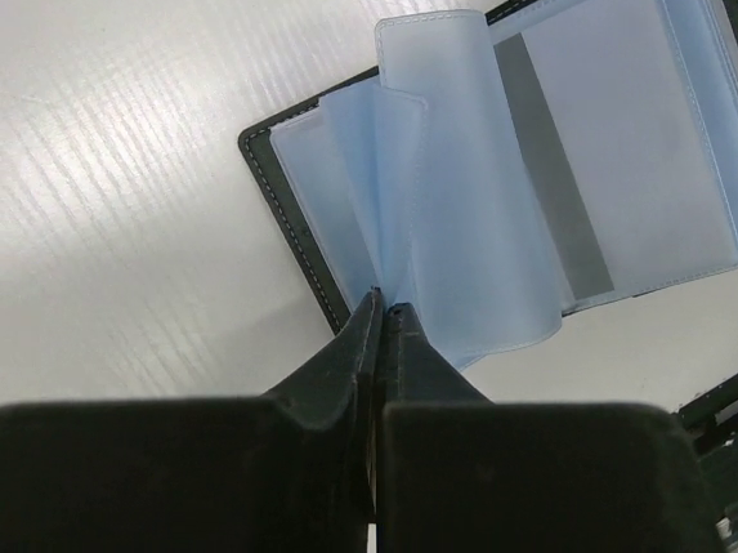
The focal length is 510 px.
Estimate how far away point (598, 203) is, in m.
0.155
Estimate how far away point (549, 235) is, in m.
0.160
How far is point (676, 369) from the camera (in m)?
0.234
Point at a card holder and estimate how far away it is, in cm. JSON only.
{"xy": [568, 156], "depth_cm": 15.4}
